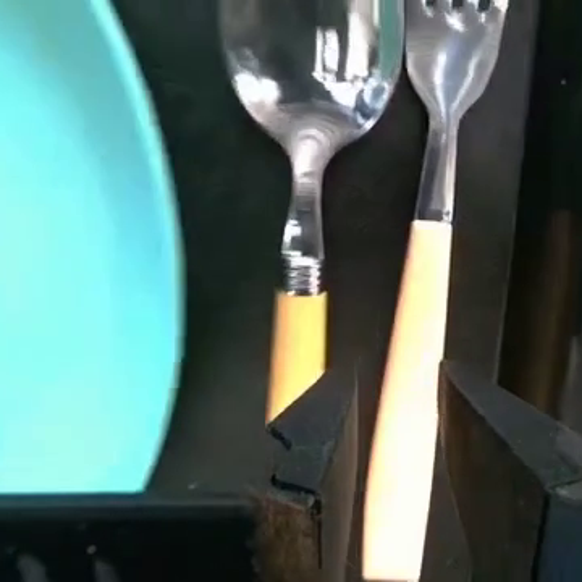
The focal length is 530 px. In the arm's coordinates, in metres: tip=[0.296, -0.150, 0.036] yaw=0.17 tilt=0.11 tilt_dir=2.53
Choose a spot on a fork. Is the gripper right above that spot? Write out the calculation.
Fork: pixel (411, 324)
Spot straight below the gripper: (401, 323)
Gap right in the picture ≈ 0.002 m
Gap up in the picture ≈ 0.000 m
Picture right, in the arm's axes = (cos(yaw), sin(yaw)) = (cos(0.17), sin(0.17)) = (0.986, 0.169)
Picture up, in the arm's axes = (-sin(yaw), cos(yaw)) = (-0.169, 0.986)
Move = gap right · picture right + gap up · picture up = 0.002 · (0.986, 0.169) + 0.000 · (-0.169, 0.986) = (0.002, 0.000) m
Target = tip + move = (0.296, -0.150) + (0.002, 0.000) = (0.298, -0.150) m
Distance to move = √(0.002² + 0.000²) = 0.002 m
Lined up (within 0.02 m)? 0.002 < 0.02, so yes
